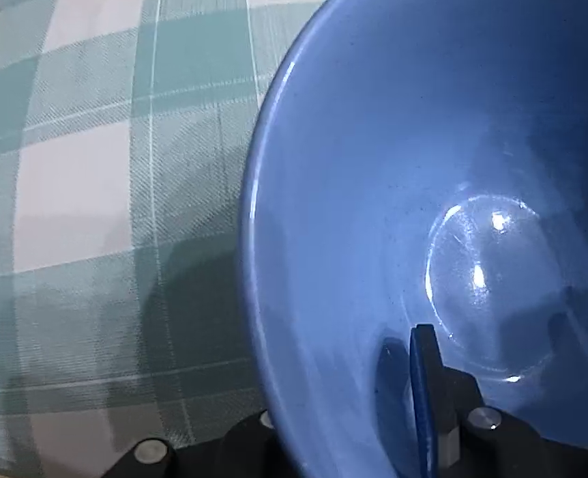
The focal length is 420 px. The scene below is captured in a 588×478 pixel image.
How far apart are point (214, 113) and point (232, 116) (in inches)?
0.42

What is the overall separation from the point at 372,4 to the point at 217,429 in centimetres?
17.5

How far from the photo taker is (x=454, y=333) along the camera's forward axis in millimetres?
135

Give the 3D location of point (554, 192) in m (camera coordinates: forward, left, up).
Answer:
(0.140, -0.100, 0.018)

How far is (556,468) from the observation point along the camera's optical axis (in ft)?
0.191

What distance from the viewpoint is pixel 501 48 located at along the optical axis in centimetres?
11.1

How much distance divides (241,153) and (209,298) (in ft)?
0.249

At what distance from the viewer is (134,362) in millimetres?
184

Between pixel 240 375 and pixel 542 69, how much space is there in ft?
0.576

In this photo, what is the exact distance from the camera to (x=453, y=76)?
0.114m

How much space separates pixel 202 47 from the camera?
0.781ft

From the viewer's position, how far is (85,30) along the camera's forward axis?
24.3 centimetres

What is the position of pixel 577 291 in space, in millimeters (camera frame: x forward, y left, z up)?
(136, -110, -22)

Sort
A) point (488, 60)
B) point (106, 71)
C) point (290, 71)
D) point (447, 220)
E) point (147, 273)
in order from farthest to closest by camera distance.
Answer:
point (106, 71) > point (147, 273) > point (447, 220) > point (488, 60) > point (290, 71)

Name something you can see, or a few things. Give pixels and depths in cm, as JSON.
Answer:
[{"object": "glossy blue ceramic bowl", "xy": [511, 158], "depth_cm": 13.9}, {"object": "teal-checked desk", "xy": [47, 104], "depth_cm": 22.5}]

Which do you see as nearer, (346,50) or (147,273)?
(346,50)

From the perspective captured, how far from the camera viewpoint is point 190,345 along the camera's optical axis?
18.8 centimetres

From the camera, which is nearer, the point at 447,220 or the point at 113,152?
the point at 447,220
